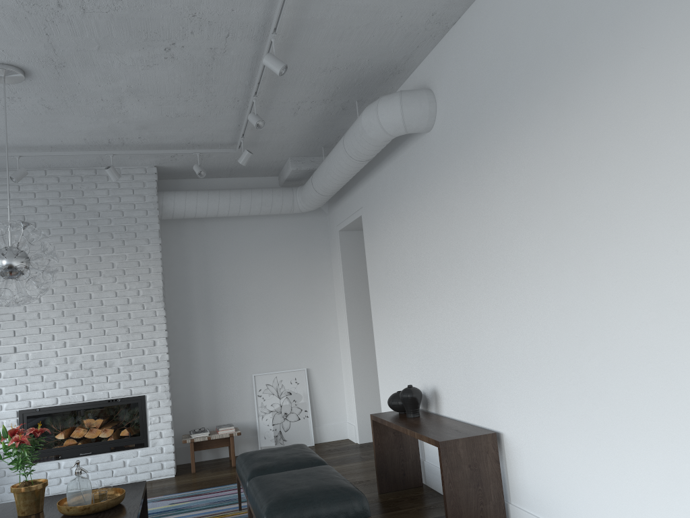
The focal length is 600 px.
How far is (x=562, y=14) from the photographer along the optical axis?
2847 mm

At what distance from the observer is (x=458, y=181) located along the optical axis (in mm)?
3993

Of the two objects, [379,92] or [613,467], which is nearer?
[613,467]

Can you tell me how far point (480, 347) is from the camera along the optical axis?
3856 millimetres

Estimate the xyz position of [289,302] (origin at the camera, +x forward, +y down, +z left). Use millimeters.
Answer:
(7157, 521, 666)

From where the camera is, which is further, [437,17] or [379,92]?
[379,92]

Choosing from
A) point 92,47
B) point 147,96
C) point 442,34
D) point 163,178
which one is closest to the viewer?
point 92,47

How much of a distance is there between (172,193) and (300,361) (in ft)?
7.96

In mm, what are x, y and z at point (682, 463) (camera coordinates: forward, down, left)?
(2331, 795, -1318)

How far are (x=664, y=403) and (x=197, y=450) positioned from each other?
5.05 m

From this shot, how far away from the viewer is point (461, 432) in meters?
3.75

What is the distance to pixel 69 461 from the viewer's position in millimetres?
5797

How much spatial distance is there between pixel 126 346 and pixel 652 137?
5.22 metres

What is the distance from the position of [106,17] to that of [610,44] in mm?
2675

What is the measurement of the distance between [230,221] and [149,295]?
1389 mm

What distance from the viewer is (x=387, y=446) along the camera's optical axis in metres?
4.79

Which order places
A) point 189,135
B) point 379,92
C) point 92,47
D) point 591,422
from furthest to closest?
point 189,135 > point 379,92 > point 92,47 > point 591,422

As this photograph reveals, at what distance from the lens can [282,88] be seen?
15.3 ft

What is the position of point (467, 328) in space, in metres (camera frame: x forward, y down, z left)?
(4.00, 0.47, -0.82)

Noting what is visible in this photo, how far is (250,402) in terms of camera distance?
689 centimetres

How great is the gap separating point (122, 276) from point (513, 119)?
14.4 ft

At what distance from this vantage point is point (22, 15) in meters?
3.31

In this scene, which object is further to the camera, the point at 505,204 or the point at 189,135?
the point at 189,135
